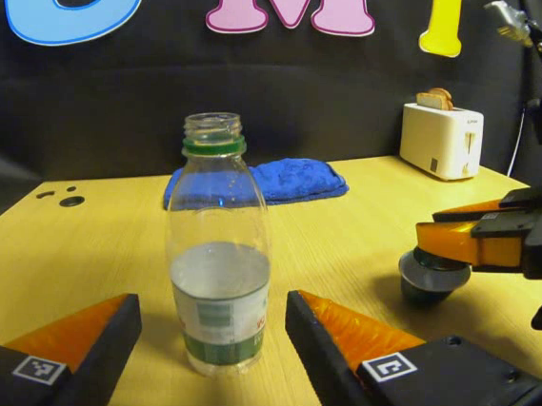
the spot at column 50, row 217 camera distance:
16.2 inches
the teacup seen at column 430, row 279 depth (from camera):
10.0 inches
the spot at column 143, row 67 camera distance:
17.3 inches
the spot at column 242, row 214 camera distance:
5.8 inches
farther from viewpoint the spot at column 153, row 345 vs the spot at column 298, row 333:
the spot at column 153, row 345
